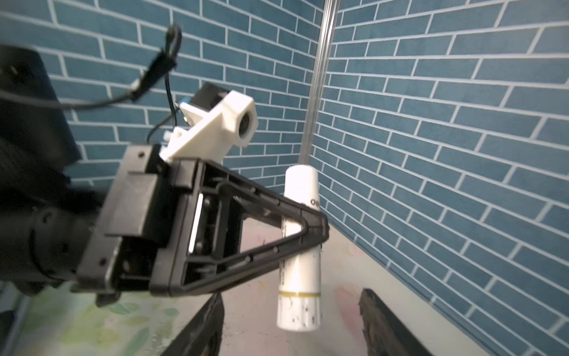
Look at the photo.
<question>How much reach is still needed along the approach axis to get level with the white cylindrical plastic tube seen at (300, 262)?</question>
<answer>2.1 cm</answer>
<question>what's the in-plane offset to the white cylindrical plastic tube seen at (300, 262) from the tool tip's line</question>
<answer>Right: 0.7 cm, then up: 0.2 cm</answer>
